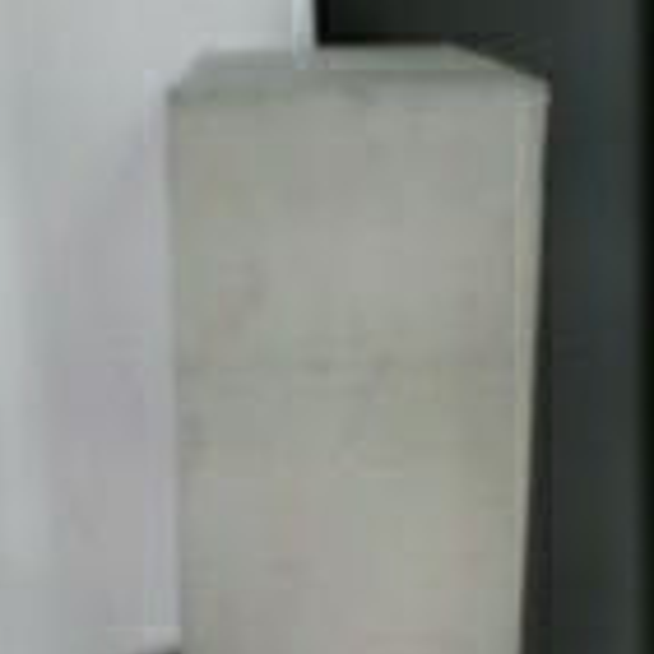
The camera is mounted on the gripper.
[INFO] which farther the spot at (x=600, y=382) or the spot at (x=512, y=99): the spot at (x=600, y=382)
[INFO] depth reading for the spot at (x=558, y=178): 10.3 cm
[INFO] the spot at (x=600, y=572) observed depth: 11.2 cm
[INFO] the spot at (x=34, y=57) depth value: 9.4 cm
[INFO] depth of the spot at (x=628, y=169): 10.4 cm
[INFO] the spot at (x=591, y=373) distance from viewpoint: 10.8 cm
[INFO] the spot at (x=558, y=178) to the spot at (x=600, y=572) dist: 3.5 cm
